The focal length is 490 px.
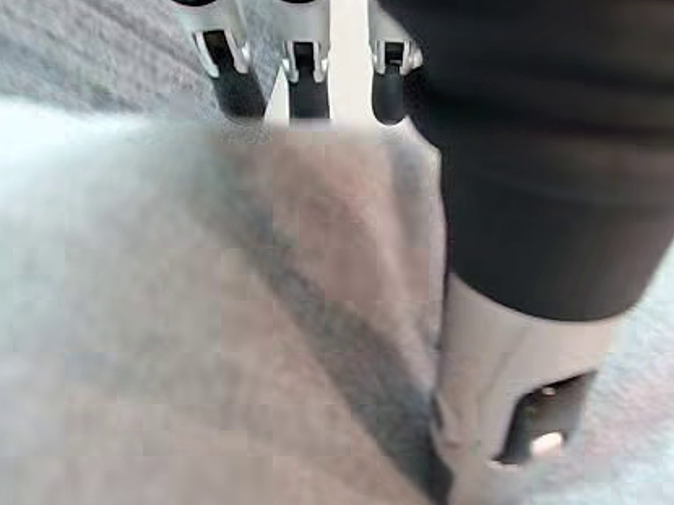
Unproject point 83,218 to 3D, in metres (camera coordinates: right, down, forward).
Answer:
(-0.055, -0.008, 0.115)

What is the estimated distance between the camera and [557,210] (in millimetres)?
57

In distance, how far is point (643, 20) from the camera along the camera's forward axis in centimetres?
4.4

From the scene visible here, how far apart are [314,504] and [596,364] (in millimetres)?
57

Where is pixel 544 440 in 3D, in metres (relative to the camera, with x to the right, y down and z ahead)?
(0.035, 0.032, 0.082)

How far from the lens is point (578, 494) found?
3.89 inches

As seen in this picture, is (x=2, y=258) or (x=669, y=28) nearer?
(x=669, y=28)

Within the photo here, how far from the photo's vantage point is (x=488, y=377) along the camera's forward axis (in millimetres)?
76

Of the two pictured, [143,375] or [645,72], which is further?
[143,375]

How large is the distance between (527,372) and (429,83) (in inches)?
1.76

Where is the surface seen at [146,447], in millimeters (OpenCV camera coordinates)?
(-33, 34, 93)

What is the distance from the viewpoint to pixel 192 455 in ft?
0.306

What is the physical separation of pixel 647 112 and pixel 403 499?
3.23 inches

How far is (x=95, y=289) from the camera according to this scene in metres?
0.108

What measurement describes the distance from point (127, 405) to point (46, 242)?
40 millimetres

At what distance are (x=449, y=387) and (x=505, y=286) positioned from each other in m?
0.026

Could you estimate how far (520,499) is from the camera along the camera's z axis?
9.8cm

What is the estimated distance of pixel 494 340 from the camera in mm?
72

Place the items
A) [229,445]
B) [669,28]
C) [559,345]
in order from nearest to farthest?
[669,28] < [559,345] < [229,445]

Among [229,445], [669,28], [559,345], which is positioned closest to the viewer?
[669,28]

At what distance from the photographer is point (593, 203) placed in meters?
0.055

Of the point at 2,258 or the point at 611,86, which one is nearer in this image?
the point at 611,86
